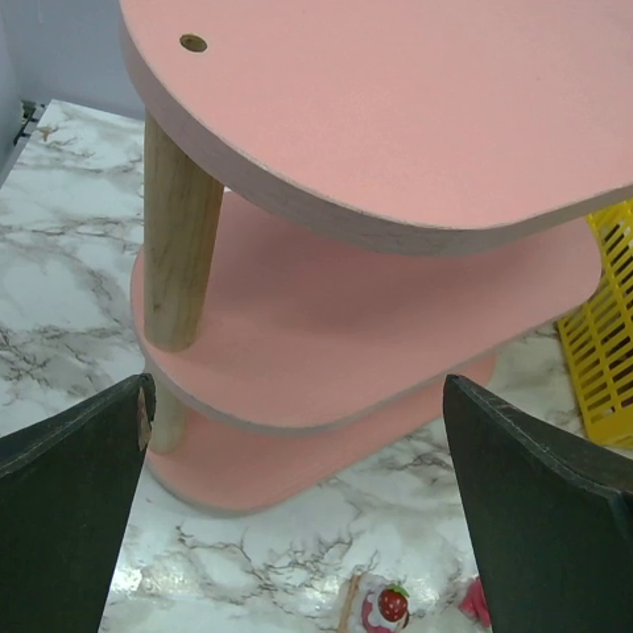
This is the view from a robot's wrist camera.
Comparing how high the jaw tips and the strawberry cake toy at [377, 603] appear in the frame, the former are higher.
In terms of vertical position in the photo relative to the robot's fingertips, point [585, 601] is further down.
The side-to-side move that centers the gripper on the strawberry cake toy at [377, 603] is 0.049 m to the right.
